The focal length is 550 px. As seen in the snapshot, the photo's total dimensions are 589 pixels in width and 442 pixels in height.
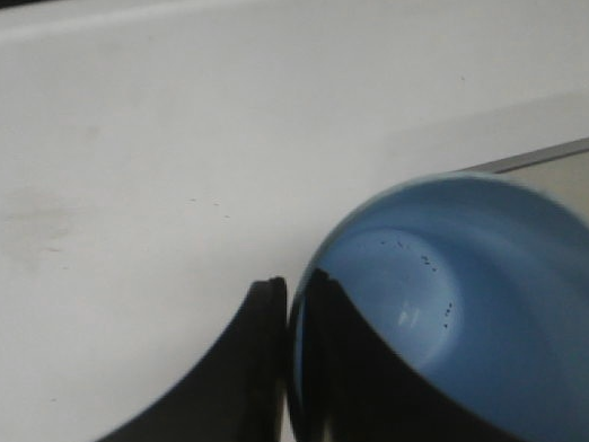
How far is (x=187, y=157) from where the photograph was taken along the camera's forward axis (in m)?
0.312

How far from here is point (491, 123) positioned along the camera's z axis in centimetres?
32.4

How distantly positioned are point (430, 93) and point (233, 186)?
0.425 feet

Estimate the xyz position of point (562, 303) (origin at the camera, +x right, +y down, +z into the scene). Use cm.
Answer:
(7.6, 2.3, 15.9)

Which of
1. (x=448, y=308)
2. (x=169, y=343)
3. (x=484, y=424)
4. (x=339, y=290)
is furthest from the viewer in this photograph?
(x=169, y=343)

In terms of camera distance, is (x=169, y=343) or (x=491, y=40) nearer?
(x=169, y=343)

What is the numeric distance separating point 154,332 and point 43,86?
152 millimetres

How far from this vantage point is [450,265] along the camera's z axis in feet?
0.604

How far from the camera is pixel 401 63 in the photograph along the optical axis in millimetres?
328

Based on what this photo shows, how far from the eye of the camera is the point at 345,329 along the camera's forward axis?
0.320 feet

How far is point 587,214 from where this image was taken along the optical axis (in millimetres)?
277

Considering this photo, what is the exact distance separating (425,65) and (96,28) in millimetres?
196

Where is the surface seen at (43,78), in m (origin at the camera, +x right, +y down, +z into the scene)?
(-0.143, -0.081, 0.314)

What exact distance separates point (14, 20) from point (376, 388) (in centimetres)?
32.7

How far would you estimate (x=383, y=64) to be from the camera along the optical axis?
0.327 metres

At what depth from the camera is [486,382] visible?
170 mm

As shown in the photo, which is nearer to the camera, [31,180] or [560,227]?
[560,227]

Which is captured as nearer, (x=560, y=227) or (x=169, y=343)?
(x=560, y=227)

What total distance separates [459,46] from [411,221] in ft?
0.642

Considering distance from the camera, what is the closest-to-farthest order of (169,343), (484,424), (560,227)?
(484,424)
(560,227)
(169,343)

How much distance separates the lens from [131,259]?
0.301 metres

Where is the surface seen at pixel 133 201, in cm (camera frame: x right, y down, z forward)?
(-8.9, -1.1, 30.6)

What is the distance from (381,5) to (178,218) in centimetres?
17.8
